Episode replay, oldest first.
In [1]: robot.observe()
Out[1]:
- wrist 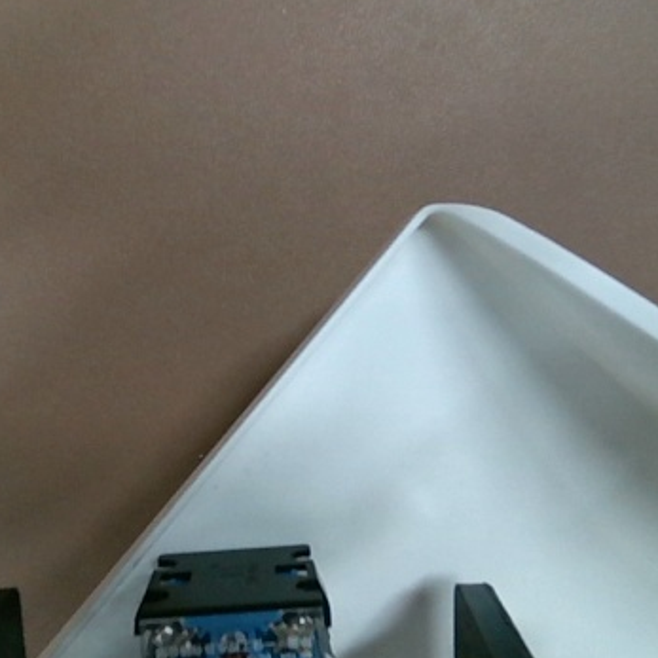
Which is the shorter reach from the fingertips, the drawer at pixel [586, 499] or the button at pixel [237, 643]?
the button
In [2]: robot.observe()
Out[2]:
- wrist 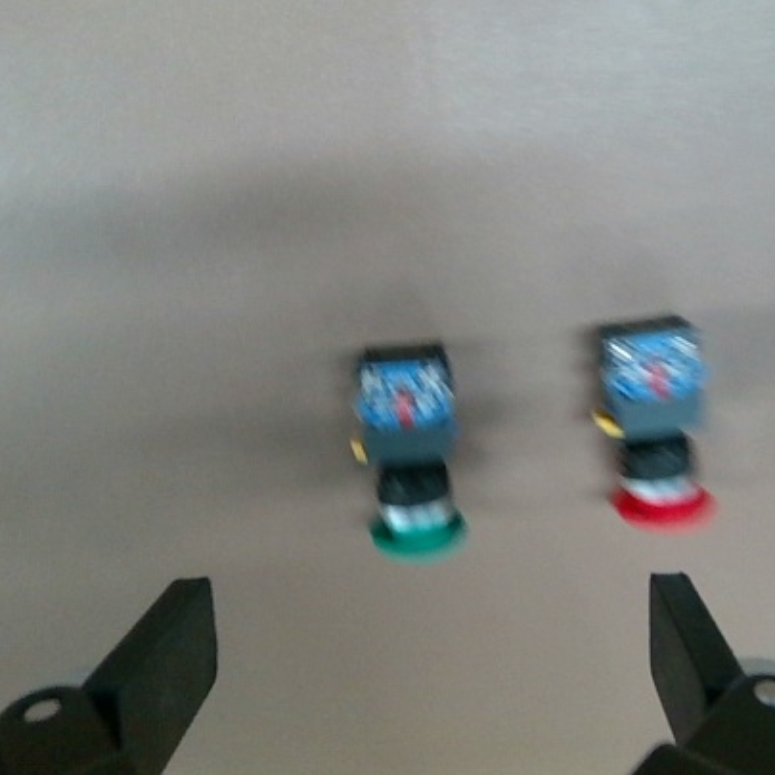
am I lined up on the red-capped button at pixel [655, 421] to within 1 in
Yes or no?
no
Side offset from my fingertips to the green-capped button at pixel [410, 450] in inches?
0.5 in left
